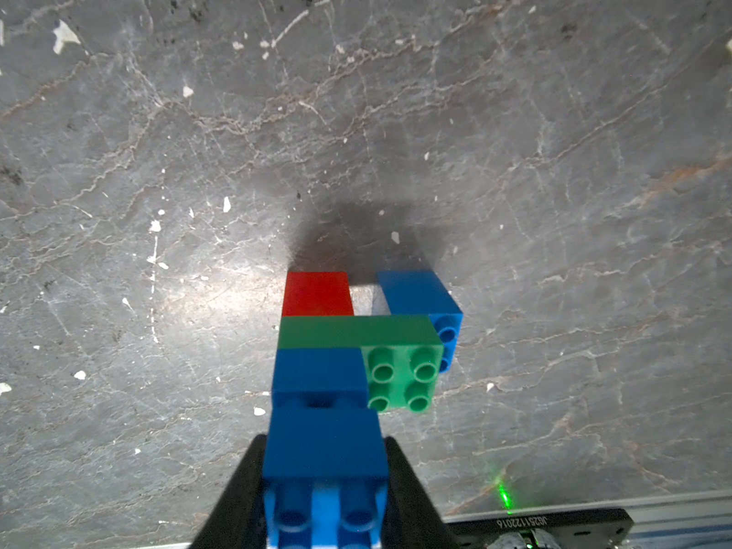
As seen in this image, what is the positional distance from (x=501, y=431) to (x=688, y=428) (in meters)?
0.149

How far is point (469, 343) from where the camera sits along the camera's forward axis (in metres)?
0.202

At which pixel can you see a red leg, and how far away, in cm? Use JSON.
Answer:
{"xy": [318, 295], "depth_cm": 14.4}

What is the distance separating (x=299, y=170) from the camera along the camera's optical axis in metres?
0.140

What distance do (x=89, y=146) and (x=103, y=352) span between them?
111 millimetres

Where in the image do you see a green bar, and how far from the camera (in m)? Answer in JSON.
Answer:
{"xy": [357, 332], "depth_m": 0.119}

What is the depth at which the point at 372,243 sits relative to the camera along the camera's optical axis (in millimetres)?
161

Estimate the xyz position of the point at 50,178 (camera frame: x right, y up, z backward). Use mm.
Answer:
(-143, 41, -122)

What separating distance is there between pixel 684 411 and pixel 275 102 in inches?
13.63

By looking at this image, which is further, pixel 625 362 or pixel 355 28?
pixel 625 362

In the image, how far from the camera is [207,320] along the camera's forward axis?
0.546 feet

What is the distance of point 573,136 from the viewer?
0.154 metres

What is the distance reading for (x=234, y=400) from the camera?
0.196m

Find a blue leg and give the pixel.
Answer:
(415, 292)

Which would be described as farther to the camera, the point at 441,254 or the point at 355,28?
the point at 441,254

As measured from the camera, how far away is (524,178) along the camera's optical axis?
6.27 inches

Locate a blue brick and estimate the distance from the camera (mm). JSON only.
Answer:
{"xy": [323, 464], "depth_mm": 73}

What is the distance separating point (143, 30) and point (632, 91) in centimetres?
20.3

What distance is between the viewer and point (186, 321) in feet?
0.541

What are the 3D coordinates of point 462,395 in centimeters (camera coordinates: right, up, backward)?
(6.5, -7.9, -22.3)

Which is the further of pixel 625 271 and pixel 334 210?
pixel 625 271
